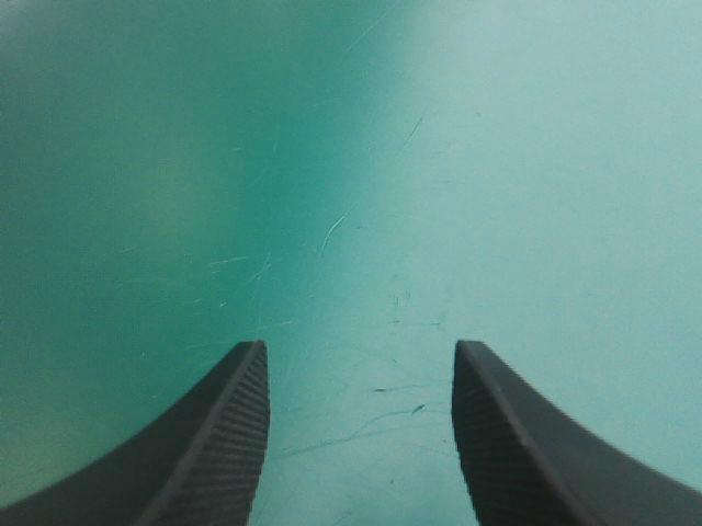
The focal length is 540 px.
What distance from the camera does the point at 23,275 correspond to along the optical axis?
305mm

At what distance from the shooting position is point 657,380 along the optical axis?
251 mm

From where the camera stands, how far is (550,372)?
256 millimetres

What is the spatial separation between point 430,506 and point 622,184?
0.655 feet

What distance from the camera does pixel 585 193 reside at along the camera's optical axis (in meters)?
0.30

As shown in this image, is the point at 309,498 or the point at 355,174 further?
the point at 355,174

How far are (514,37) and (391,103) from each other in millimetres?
100

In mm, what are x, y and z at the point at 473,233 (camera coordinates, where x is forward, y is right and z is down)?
(296, 68, -2)

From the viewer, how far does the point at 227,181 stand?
32.7 centimetres

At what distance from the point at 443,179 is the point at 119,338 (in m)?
0.20

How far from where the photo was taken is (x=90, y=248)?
0.31 metres

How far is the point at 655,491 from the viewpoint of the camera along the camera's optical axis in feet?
0.21

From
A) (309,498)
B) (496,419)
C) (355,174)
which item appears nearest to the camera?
(496,419)

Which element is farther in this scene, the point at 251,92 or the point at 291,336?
the point at 251,92

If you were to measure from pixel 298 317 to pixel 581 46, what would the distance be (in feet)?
0.84

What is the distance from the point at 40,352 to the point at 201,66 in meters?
0.21

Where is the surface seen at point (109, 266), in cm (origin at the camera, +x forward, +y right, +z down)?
(30.4, -13.4, 1.6)

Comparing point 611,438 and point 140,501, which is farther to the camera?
point 611,438

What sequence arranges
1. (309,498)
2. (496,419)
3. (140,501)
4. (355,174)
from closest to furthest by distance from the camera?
(140,501) → (496,419) → (309,498) → (355,174)

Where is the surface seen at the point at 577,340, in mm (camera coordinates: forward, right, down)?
(263, 110, 49)

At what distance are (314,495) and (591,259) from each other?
0.18m

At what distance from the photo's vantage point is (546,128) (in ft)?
1.07

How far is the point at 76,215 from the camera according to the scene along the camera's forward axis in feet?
1.06
